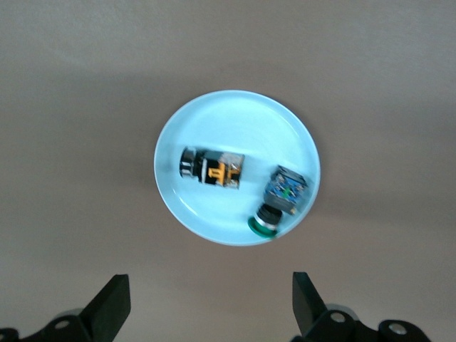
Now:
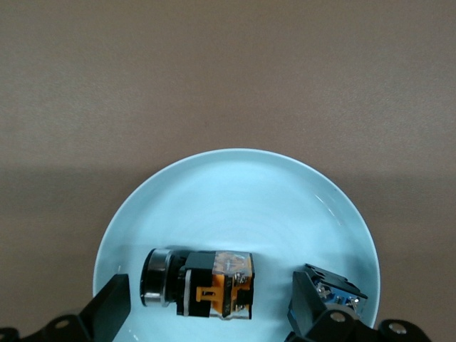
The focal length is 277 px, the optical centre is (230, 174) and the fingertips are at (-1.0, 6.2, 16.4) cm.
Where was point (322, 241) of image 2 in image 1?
[290, 152]
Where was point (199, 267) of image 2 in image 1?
[211, 158]
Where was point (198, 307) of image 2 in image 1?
[209, 179]
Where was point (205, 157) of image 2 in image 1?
[219, 94]
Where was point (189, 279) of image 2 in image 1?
[205, 164]
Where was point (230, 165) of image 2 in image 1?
[235, 100]
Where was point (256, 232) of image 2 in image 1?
[249, 142]
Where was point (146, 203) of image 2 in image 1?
[183, 119]
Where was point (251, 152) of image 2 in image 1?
[248, 93]
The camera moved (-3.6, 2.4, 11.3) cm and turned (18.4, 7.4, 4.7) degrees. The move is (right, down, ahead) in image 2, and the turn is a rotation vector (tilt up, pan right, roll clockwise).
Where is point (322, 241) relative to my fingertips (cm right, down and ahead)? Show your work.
In image 1: (290, 152)
Lens distortion: small
Without the rotation = (290, 152) rotated by (-18.4, -7.4, -4.7) degrees = (256, 238)
Shift in x = 256 - 322 = -66 px
Pixels from centre = 256 - 230 = 26 px
Depth = (focal length * move right - pixels from centre * move ahead) / shift = (277 * (-3.6) - 26 * 11.3) / (-66) = (-997.2 - 293.8) / (-66) = -1291 / (-66) = 19.6 cm
Right of the camera = (x - centre x) * depth / focal length = (322 - 230) * 19.6 / 277 = 6.5 cm
Down from the camera = (y - centre y) * depth / focal length = (241 - 174) * 19.6 / 277 = 4.7 cm
Offset = (right, down, depth) - fingertips = (6.5, 4.7, 19.6) - (-1.0, 6.2, 16.4) = (7.5, -1.5, 3.2) cm
Would closing now pinch that exact spot? no
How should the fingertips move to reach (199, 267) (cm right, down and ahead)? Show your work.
In image 1: (211, 158)
Lens distortion: small
Without the rotation = (211, 158) rotated by (-18.4, -7.4, -4.7) degrees = (175, 253)
Shift in x = 175 - 199 = -24 px
Pixels from centre = 175 - 230 = -55 px
Depth = (focal length * move right - pixels from centre * move ahead) / shift = (277 * (-3.6) - (-55) * 11.3) / (-24) = (-997.2 - (-621.5)) / (-24) = -375.7 / (-24) = 15.7 cm
Right of the camera = (x - centre x) * depth / focal length = (199 - 230) * 15.7 / 277 = -1.8 cm
Down from the camera = (y - centre y) * depth / focal length = (267 - 174) * 15.7 / 277 = 5.3 cm
Offset = (right, down, depth) - fingertips = (-1.8, 5.3, 15.7) - (-1.0, 6.2, 16.4) = (-0.8, -0.9, -0.7) cm
Would closing now pinch that exact spot? maybe
